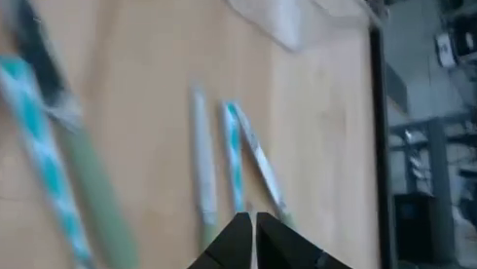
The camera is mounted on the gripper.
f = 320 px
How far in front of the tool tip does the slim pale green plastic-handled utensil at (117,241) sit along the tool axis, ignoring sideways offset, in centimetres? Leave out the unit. 8.3
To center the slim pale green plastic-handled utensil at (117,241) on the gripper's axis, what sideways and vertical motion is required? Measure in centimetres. 8.0 to the left / 6.2 down
